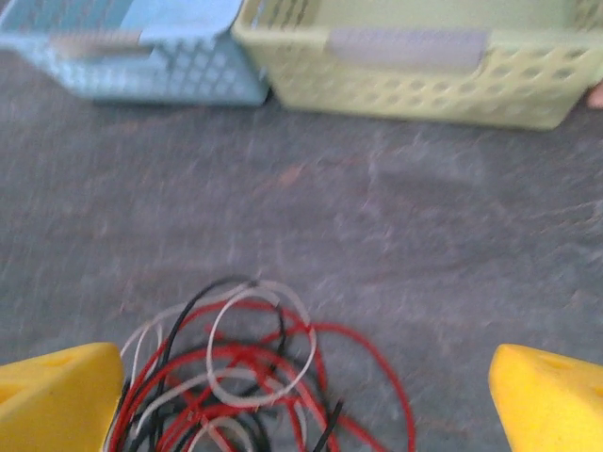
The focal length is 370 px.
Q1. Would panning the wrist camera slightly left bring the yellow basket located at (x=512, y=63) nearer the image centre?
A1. No.

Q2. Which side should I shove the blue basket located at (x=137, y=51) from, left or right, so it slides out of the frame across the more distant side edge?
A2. Left.

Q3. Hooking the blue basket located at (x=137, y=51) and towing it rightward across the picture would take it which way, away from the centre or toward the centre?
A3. Toward the centre.

